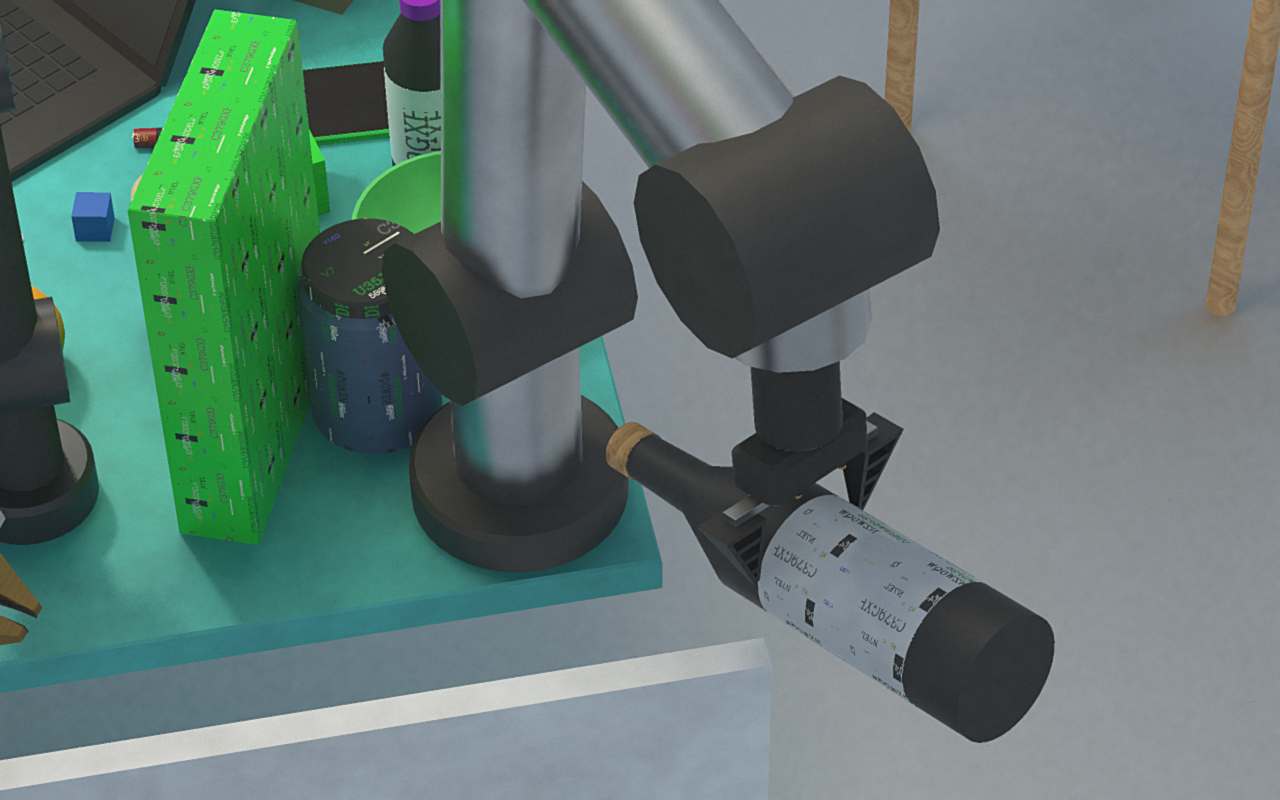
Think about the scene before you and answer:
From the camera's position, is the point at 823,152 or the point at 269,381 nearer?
the point at 823,152

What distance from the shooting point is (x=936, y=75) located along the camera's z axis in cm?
350.5

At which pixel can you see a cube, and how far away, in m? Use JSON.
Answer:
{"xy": [93, 216], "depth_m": 2.442}

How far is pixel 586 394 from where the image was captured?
2357 millimetres

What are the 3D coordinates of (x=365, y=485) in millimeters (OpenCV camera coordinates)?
(-180, 56, 2303)

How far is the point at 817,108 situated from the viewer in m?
1.796

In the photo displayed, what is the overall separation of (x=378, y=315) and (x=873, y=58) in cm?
138.8

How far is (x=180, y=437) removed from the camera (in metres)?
2.205

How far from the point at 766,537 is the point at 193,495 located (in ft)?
1.557

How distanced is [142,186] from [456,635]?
101.3cm

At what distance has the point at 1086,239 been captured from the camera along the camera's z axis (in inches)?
131.70

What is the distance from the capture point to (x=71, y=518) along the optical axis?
2267 millimetres

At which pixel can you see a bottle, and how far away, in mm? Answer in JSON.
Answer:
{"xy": [866, 593], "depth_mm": 1883}

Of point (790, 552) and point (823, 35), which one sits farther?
point (823, 35)

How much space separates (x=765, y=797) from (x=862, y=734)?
3.061 feet

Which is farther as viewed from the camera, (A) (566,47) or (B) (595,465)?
(B) (595,465)

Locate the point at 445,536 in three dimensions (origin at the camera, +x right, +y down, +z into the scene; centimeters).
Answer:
(-12.4, 8.7, 224.7)

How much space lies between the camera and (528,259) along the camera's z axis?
2077 millimetres

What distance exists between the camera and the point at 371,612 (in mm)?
2239
